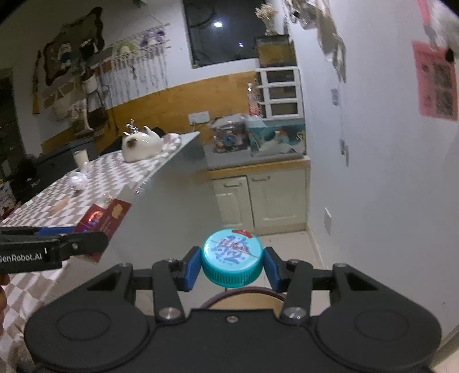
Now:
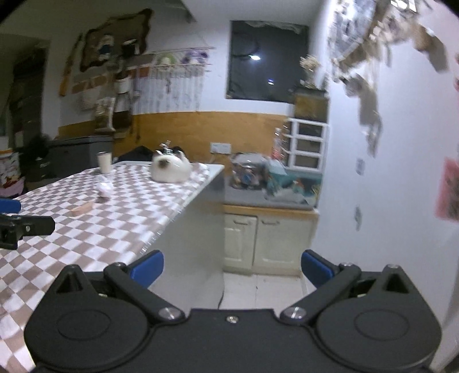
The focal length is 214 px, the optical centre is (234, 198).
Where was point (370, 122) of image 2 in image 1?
[333, 47]
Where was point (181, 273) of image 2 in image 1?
[162, 246]
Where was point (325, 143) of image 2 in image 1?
[298, 86]
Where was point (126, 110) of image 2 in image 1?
[99, 107]
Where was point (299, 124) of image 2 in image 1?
[267, 72]
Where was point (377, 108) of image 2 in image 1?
[335, 31]
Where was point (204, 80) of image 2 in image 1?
[167, 57]
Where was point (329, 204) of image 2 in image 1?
[316, 146]
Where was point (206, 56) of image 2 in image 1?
[163, 34]
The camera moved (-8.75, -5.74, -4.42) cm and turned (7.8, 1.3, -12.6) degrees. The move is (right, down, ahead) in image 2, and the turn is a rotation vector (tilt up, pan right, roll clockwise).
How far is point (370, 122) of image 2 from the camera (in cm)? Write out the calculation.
Same point in image 1: (333, 47)
Lens distortion: too large to triangulate
Depth by eye: about 58.4 cm
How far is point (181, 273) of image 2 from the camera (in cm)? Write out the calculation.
Same point in image 1: (162, 246)
Lens distortion: too large to triangulate
Depth by eye: about 56.9 cm
